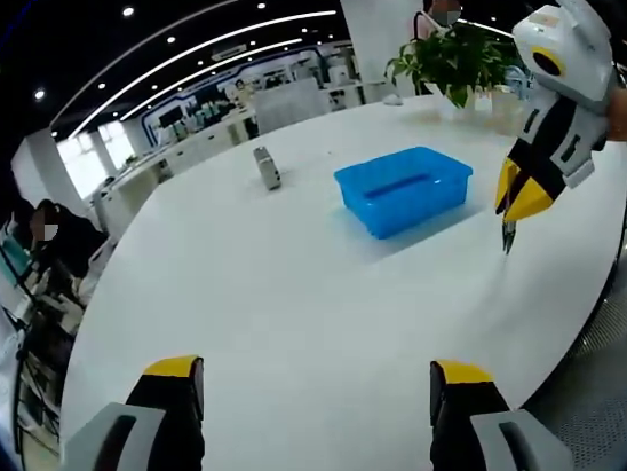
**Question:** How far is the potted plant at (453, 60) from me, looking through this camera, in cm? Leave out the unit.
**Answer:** 42.4

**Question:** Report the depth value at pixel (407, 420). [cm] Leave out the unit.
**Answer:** 13.3

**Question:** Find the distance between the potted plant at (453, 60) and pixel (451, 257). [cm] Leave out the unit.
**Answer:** 55.0

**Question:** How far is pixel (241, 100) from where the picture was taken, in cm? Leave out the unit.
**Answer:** 429.1

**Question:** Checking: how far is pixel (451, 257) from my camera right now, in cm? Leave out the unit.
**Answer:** 24.0

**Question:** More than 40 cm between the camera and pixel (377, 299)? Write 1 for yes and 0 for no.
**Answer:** 0

